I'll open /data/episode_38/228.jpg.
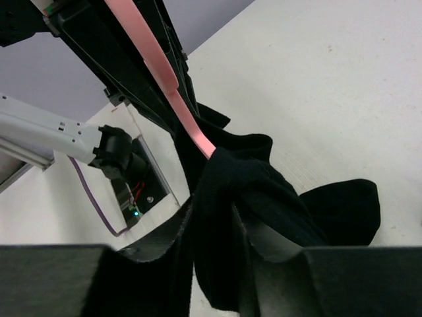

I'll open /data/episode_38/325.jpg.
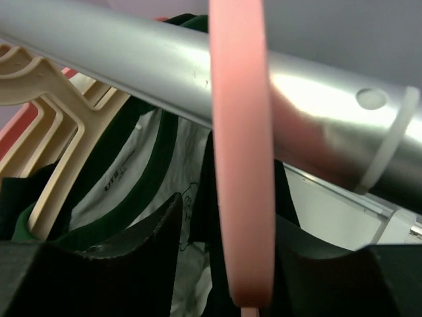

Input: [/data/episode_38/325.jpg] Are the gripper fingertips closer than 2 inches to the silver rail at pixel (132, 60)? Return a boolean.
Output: false
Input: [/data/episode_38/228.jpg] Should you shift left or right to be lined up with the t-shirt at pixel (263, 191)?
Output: right
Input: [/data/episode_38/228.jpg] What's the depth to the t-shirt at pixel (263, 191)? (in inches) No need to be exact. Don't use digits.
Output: five inches
